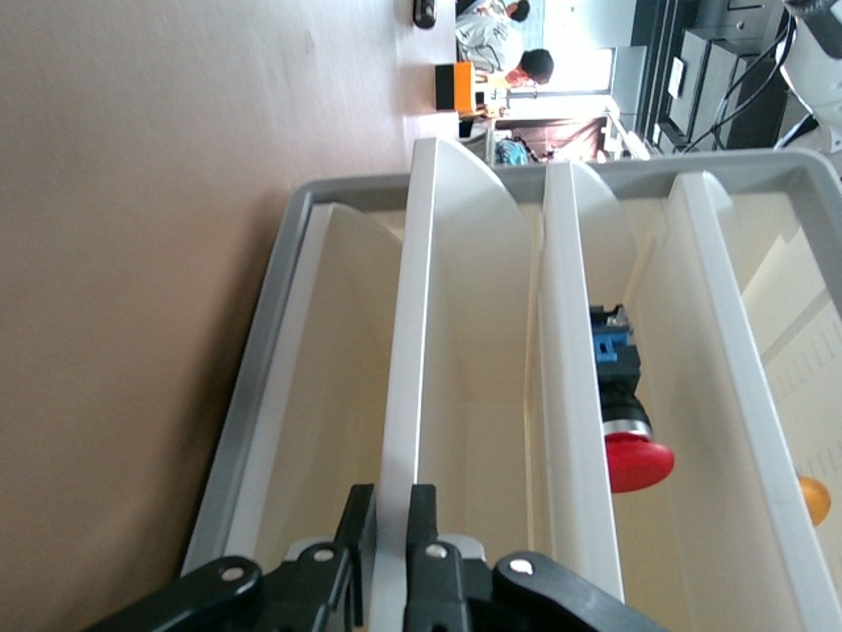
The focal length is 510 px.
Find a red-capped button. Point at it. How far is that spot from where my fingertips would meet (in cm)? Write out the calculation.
Where the fingertips would meet: pixel (393, 514), depth ≈ 16.4 cm
Red-capped button: pixel (641, 461), depth ≈ 20.0 cm
Forward = object depth − fingertip depth = 20.0 − 16.4 = 3.6 cm
Right of the fingertips ≈ 9.6 cm
Down from the fingertips ≈ -0.7 cm
Total distance = √(forward² + right² + down²) = √(3.6² + 9.6² + (-0.7)²) = 10.3 cm
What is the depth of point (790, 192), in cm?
27.8
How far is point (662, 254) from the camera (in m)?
0.283
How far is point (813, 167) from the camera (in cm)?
26.6
